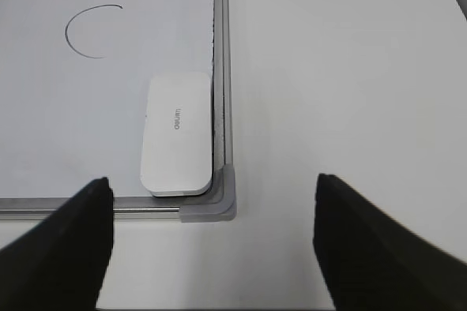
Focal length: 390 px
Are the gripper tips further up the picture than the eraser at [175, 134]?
No.
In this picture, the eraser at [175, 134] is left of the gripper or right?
Left.
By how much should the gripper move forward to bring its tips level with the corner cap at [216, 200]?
Approximately 6.9 in.
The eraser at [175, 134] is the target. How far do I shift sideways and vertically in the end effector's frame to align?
1.2 in left and 3.3 in down.
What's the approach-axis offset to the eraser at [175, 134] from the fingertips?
Approximately 8.6 in.
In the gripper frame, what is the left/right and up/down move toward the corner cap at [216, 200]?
0.2 in right and 5.0 in down.
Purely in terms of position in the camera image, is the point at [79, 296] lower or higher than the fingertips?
Lower.
